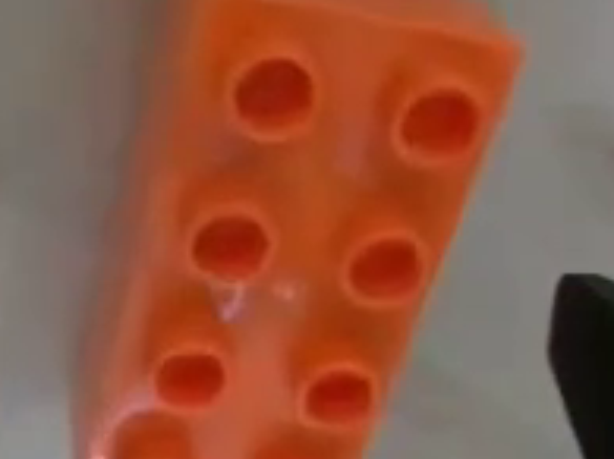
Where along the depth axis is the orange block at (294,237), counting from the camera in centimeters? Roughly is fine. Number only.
10
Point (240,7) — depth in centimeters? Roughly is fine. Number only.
9
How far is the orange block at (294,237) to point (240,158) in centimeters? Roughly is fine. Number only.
1
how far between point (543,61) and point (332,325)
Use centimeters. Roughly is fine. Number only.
4
